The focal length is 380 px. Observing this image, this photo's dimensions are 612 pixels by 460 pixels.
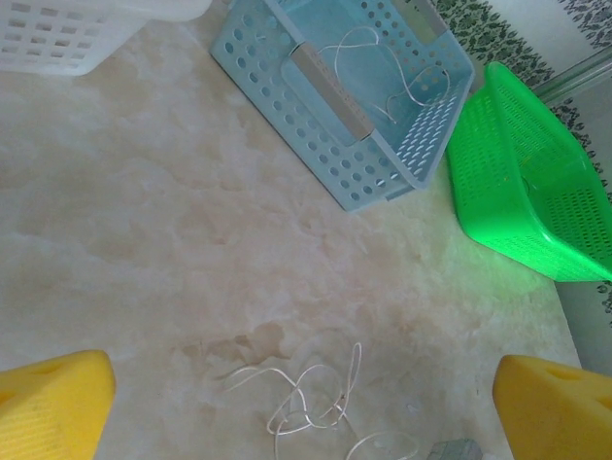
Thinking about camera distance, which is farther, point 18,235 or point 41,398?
point 18,235

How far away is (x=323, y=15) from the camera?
0.454 meters

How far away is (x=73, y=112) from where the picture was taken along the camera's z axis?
0.768ft

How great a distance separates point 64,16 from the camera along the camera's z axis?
0.165 m

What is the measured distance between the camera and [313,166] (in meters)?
0.345

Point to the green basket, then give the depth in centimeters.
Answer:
(540, 191), 71.7 centimeters

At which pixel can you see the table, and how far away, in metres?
(142, 191), 0.246 metres

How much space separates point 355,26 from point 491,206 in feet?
0.932

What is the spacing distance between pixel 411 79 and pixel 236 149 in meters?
0.324

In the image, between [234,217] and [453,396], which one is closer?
[234,217]

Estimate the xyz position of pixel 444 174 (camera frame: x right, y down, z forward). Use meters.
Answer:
(0.189, -0.075, 0.523)

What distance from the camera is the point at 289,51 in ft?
0.917

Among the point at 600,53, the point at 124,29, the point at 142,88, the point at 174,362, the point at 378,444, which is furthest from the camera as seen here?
the point at 600,53

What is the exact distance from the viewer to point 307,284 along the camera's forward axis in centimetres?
30.7

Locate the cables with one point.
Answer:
[309, 412]

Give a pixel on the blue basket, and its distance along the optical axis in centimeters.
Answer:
[288, 103], 31.5 centimeters

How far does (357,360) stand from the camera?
312 millimetres

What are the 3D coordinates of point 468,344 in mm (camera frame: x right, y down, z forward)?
(179, 126, 421)

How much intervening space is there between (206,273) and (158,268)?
0.032 metres

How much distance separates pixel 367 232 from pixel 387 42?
29.0cm

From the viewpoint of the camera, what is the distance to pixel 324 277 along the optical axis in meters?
0.320
